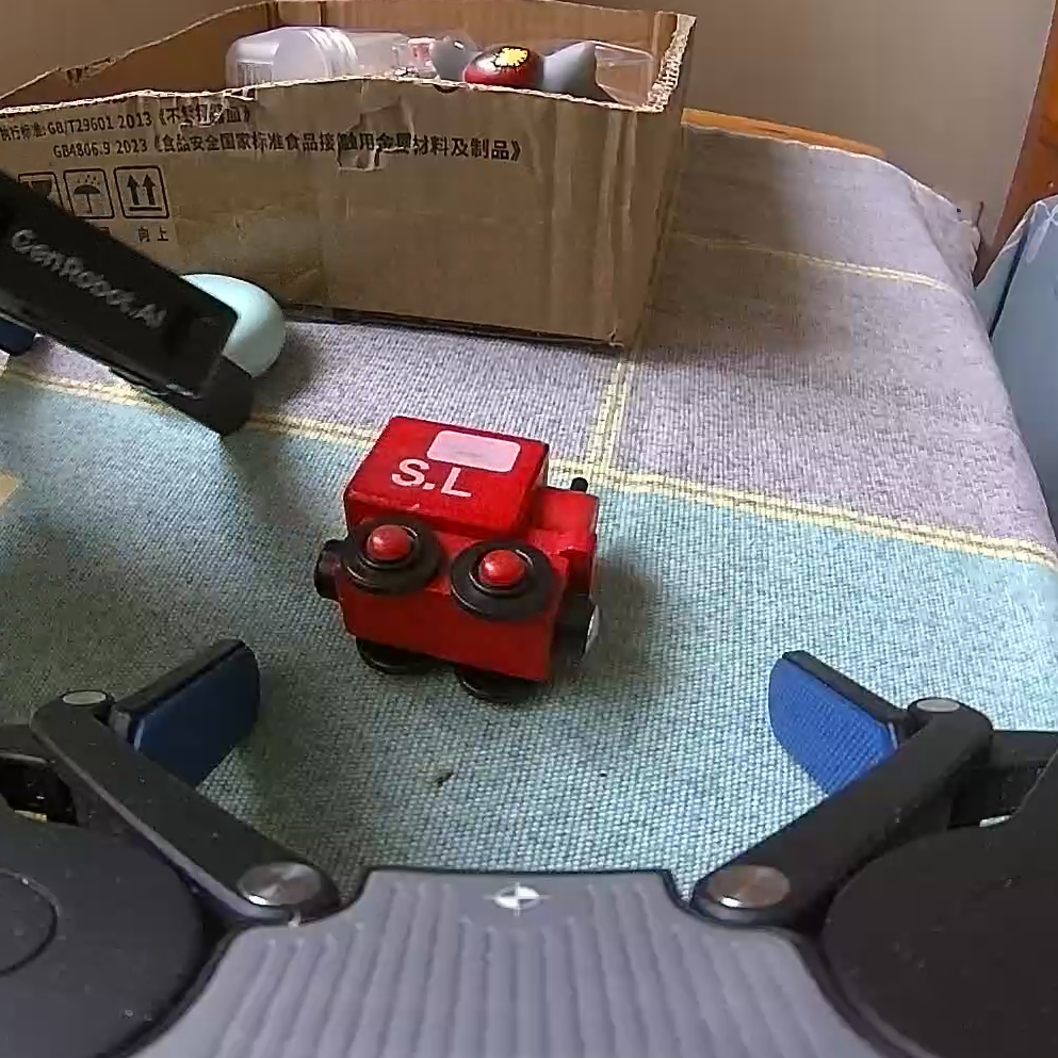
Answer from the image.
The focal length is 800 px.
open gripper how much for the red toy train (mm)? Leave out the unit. 47
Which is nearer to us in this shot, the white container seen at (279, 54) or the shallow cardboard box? shallow cardboard box
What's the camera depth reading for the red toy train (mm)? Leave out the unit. 139
